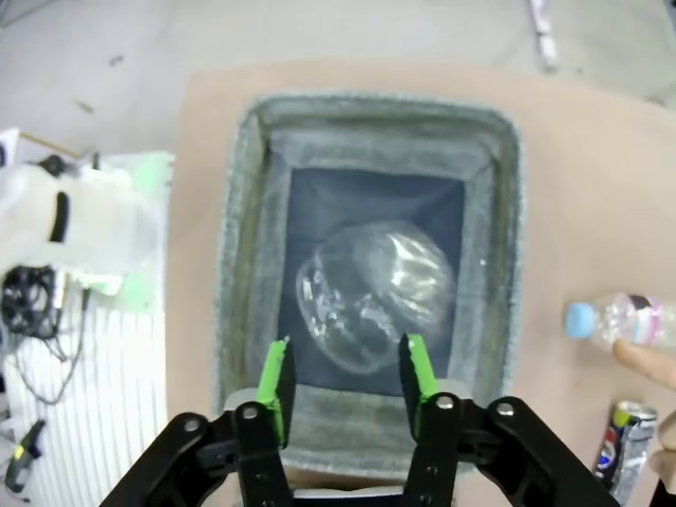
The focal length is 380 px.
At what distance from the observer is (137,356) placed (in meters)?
0.523

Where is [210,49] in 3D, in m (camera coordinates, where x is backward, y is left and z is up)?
(-1.374, 0.517, 0.883)

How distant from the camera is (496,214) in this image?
31.3cm

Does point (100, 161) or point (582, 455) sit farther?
point (100, 161)

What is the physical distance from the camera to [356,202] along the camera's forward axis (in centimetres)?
35.2

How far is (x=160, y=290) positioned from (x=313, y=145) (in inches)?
12.85

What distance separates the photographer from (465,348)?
13.06 inches

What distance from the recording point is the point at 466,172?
1.103 feet

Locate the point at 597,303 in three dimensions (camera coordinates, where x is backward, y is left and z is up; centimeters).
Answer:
(-31.5, -25.4, -3.9)

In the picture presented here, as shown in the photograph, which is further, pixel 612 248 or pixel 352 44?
pixel 352 44

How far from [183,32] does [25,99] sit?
3.358ft

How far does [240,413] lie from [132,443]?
1.891 ft

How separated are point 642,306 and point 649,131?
0.709ft

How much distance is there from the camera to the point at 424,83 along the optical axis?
1.167 feet

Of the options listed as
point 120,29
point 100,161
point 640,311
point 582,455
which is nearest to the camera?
point 640,311

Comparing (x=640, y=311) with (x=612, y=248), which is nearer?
(x=640, y=311)

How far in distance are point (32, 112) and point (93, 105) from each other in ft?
1.596

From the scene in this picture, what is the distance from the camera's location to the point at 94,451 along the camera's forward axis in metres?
0.531

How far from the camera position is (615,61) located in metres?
1.141

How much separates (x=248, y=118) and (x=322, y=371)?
23.0 cm

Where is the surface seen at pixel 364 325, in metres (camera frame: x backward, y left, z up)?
(-0.346, -0.026, -0.057)

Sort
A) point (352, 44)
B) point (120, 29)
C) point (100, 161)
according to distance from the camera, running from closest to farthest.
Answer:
point (100, 161) → point (352, 44) → point (120, 29)

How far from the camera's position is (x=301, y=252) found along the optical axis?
356mm
